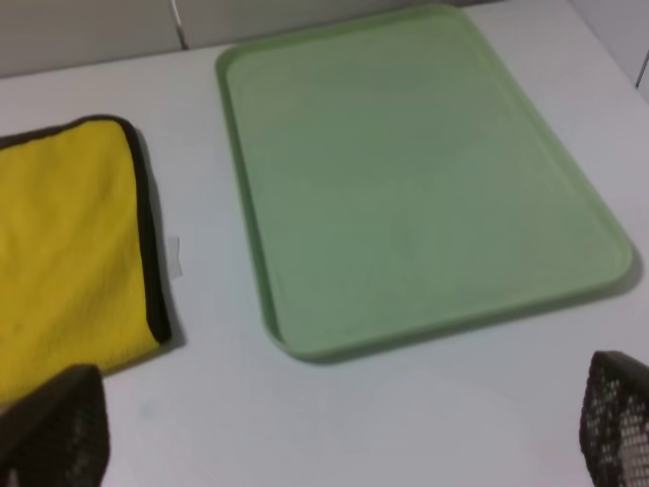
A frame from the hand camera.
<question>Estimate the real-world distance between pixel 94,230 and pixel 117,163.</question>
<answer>It's about 7.3 centimetres.</answer>
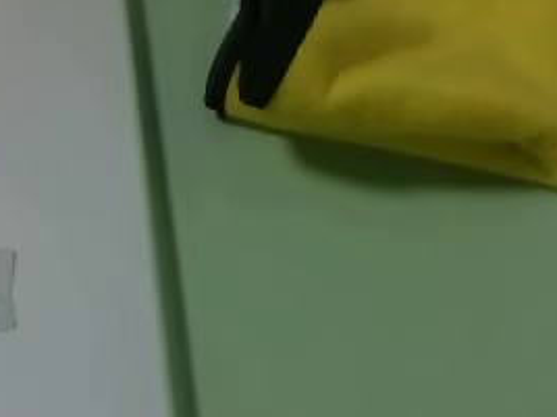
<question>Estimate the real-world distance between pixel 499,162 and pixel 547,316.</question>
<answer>It's about 7.3 centimetres.</answer>
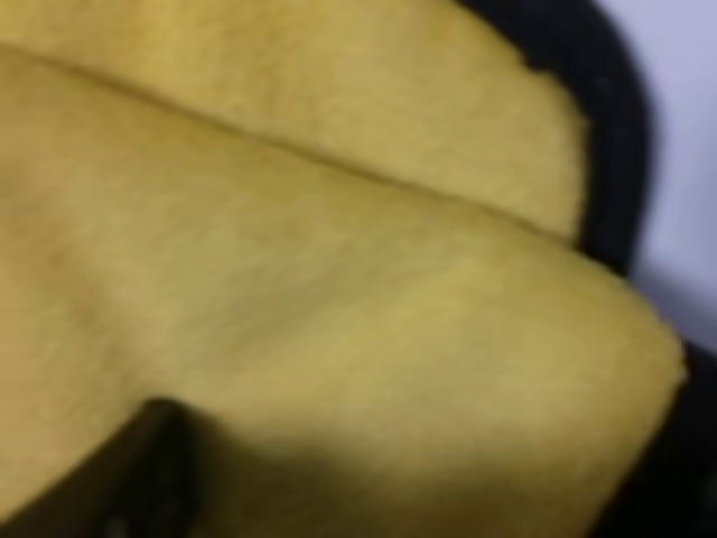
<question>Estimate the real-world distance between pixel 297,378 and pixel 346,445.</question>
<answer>It's about 1.0 centimetres.</answer>
